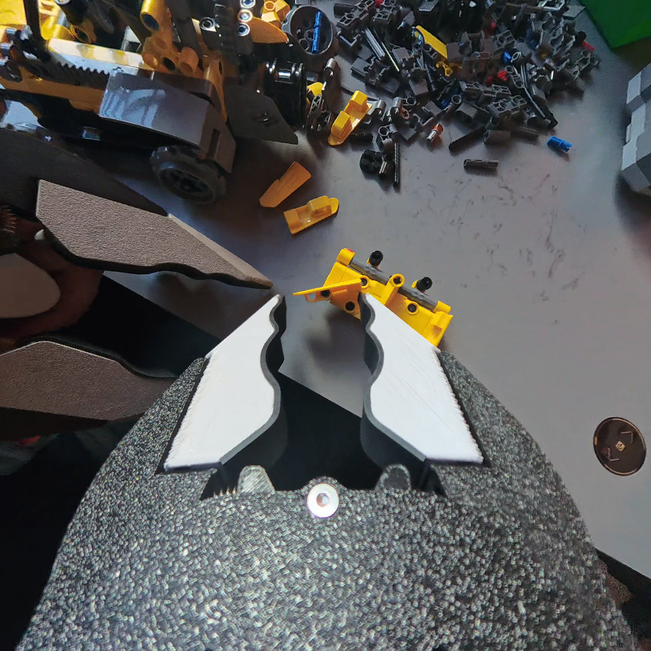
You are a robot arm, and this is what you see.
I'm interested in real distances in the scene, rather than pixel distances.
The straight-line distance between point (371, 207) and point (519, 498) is 0.177 m.
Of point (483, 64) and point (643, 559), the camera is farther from point (483, 64).
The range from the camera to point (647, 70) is 0.192 m.
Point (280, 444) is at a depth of 0.074 m.
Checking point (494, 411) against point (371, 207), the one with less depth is point (494, 411).
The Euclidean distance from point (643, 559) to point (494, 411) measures 0.208 m.
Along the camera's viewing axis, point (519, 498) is 0.056 m out.
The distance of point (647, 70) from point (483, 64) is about 0.113 m.
